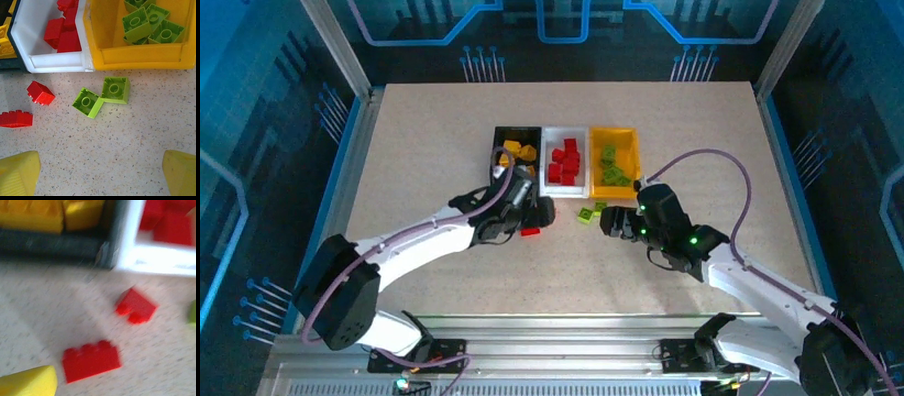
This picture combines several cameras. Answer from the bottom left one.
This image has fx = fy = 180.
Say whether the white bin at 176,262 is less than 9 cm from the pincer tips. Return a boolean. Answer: false
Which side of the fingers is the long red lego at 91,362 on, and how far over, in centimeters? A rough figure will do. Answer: left by 3
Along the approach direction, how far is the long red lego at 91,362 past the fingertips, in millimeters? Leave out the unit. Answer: 43
